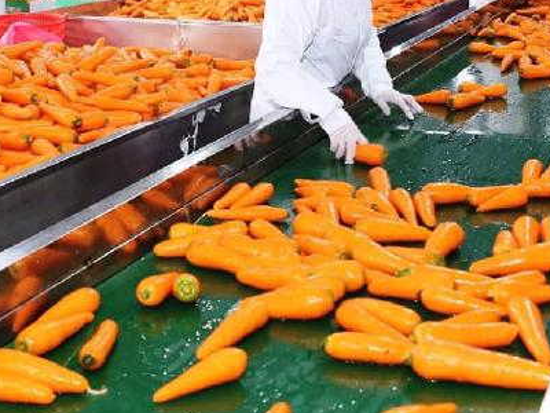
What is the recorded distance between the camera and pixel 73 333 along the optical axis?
1859mm

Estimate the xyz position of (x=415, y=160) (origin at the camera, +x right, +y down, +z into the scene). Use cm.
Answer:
(43, -14, 304)

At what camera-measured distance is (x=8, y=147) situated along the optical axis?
10.9ft

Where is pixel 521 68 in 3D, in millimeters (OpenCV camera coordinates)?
(1055, -593, 4273)

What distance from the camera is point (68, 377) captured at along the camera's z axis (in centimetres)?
167

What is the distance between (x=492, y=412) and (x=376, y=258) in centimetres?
55

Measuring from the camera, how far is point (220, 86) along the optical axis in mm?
4349

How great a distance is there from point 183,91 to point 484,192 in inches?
72.4

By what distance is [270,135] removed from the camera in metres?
2.99

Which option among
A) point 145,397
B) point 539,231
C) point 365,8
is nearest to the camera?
point 145,397

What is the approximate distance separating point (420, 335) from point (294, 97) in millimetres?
1512

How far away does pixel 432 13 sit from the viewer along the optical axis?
615 centimetres

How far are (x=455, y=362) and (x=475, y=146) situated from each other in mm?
1632

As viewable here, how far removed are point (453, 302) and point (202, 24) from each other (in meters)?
3.81

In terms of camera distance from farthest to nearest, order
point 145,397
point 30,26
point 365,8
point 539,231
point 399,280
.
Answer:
1. point 30,26
2. point 365,8
3. point 539,231
4. point 399,280
5. point 145,397

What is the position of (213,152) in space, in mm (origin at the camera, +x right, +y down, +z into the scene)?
(-167, -148, 2670)

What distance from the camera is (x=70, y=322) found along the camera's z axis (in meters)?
1.84

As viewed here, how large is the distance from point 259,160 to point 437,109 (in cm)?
108

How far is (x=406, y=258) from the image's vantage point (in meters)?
2.15

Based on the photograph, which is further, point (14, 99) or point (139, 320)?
point (14, 99)

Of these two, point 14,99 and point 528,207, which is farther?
point 14,99

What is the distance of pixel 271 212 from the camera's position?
96.7 inches

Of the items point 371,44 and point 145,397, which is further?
point 371,44
